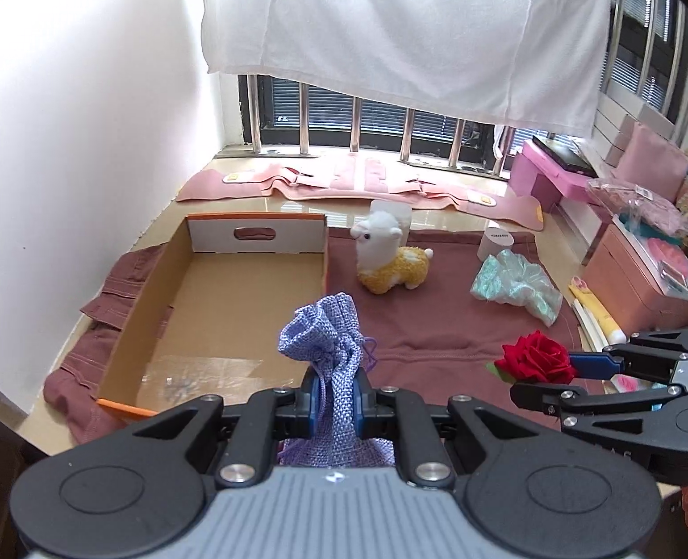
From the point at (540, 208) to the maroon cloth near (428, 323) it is forty-eight centimetres.
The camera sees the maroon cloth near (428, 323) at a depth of forty-three centimetres.
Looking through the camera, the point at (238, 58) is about fifty-eight centimetres away.
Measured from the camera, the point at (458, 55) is fifty-eight centimetres away.
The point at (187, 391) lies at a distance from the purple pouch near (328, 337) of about twenty-eight centimetres.
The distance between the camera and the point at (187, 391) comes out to thirty-four centimetres.
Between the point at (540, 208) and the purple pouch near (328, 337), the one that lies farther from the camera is the point at (540, 208).
